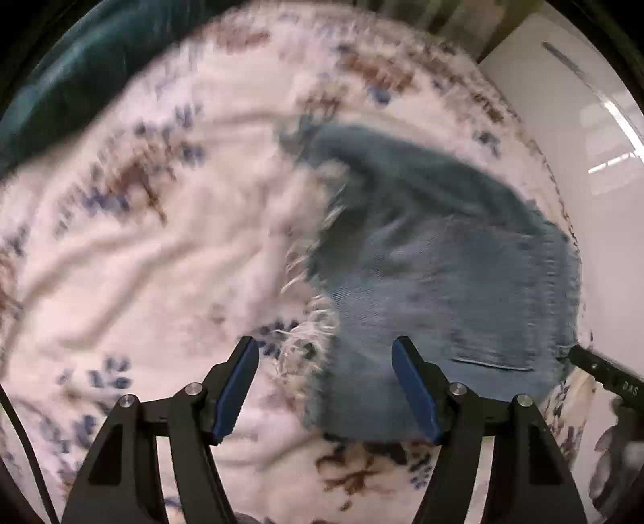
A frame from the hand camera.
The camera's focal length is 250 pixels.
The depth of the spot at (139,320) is 168 millimetres.
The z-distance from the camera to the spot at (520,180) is 348 millimetres.
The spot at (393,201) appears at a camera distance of 195 millimetres.
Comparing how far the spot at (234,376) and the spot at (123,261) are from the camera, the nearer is the spot at (234,376).
